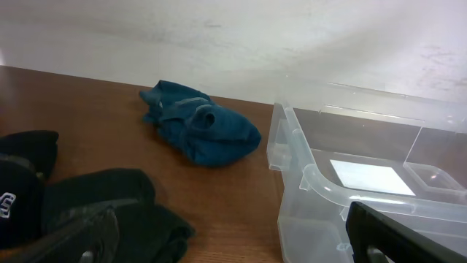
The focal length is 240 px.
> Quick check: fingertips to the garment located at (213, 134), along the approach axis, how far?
About 25.0 centimetres, forward only.
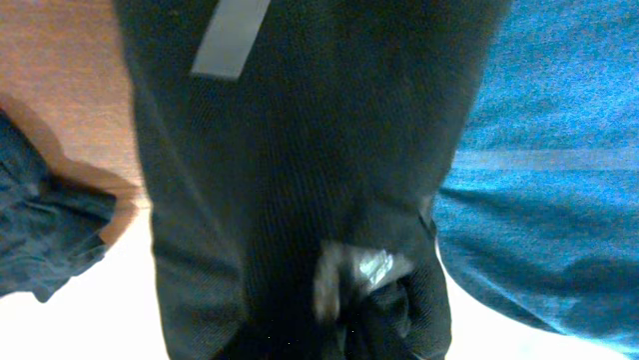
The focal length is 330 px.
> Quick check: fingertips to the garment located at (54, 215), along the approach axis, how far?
About 15.6 centimetres, forward only.
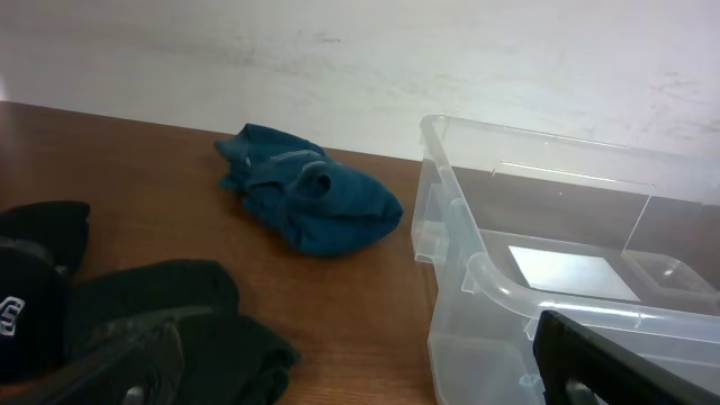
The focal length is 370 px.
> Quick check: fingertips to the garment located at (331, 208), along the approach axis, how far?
About 25.0 centimetres, forward only.
